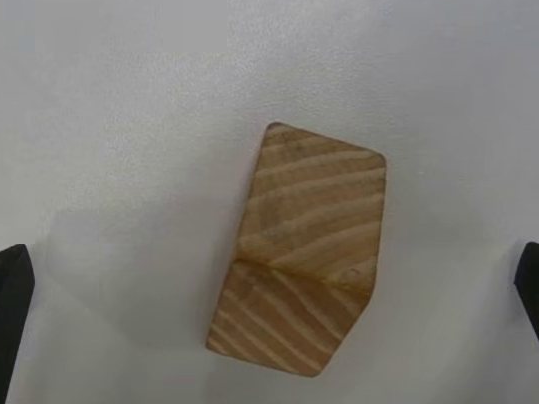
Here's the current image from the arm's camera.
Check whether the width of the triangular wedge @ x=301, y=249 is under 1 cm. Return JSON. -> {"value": false}
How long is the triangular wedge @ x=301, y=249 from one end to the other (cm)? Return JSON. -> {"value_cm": 4.7}
